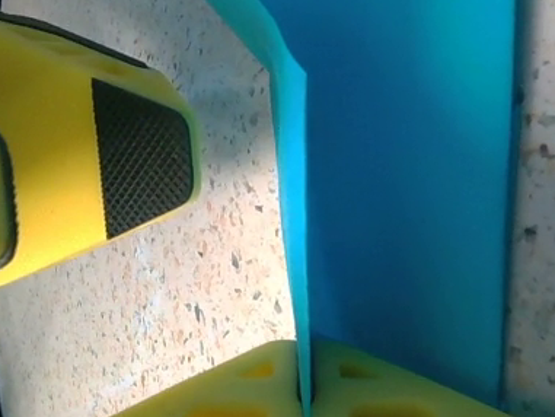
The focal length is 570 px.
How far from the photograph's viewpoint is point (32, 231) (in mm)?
113

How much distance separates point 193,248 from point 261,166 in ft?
0.141

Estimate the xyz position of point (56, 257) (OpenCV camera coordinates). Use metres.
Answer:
(-0.042, 0.009, 0.112)

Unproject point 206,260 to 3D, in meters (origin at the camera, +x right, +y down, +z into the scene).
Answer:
(-0.019, 0.014, 0.157)

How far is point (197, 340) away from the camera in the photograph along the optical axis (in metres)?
0.162

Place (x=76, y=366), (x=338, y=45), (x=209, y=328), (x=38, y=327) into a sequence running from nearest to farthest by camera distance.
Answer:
(x=338, y=45)
(x=209, y=328)
(x=76, y=366)
(x=38, y=327)

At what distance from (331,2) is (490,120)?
43 millimetres

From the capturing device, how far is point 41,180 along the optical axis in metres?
0.109

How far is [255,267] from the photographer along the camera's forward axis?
13.5 cm

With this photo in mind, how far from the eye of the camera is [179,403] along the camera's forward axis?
7.2 cm

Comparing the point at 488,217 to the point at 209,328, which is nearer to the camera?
the point at 488,217

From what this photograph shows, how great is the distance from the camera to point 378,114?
0.094 metres

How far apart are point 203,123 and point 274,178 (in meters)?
0.041

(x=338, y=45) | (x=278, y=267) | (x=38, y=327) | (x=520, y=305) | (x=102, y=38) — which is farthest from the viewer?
(x=38, y=327)

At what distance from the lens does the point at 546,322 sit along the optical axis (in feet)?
0.237

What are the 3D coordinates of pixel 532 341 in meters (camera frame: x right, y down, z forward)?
(0.033, 0.017, 0.074)

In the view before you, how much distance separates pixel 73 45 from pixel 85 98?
2.6 cm

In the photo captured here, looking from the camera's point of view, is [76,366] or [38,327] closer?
[76,366]

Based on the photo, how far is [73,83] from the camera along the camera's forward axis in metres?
0.102

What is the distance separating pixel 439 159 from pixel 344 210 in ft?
0.074

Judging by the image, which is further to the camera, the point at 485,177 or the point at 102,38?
the point at 102,38

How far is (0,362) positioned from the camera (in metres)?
0.495

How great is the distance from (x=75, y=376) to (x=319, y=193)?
0.215 m
